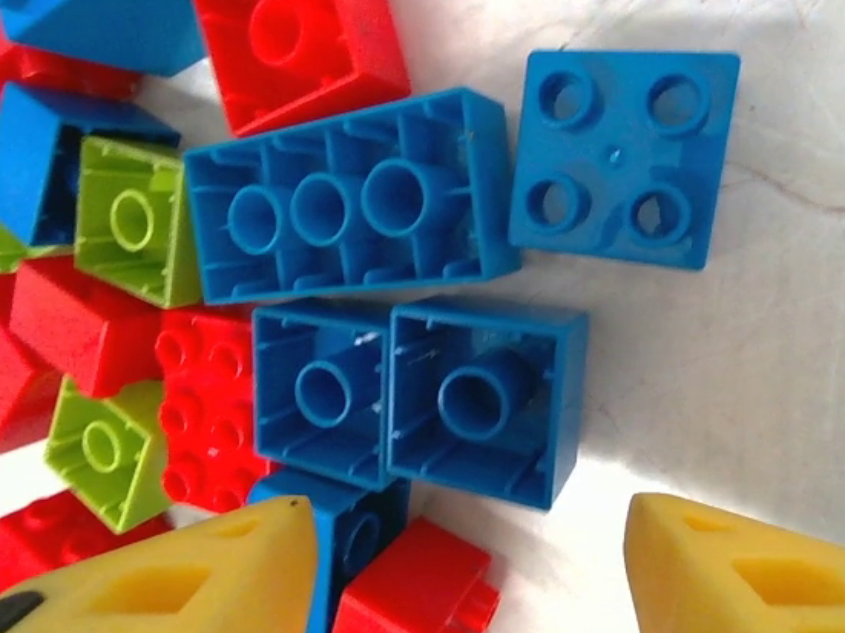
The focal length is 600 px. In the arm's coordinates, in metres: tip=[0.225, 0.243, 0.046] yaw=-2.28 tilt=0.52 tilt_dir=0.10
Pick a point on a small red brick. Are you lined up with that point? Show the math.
Small red brick: at (420, 604)
Where the gripper would land: (495, 495)
Gap right in the picture: about -0.015 m
Gap up in the picture: about -0.025 m
Picture right, in the arm's axes = (cos(yaw), sin(yaw)) = (cos(-2.28), sin(-2.28)) = (-0.651, -0.759)
Picture up, in the arm's axes = (-sin(yaw), cos(yaw)) = (0.759, -0.651)
Move = gap right * picture right + gap up * picture up = -0.015 * (-0.651, -0.759) + (-0.025) * (0.759, -0.651) = (-0.009, 0.028) m
Goal = tip + move = (0.225, 0.243) + (-0.009, 0.028) = (0.216, 0.271) m
Distance to move = sqrt((-0.009)^2 + 0.028^2) = 0.029 m
Lined up (within 0.02 m)? 0.029 >= 0.02, so no
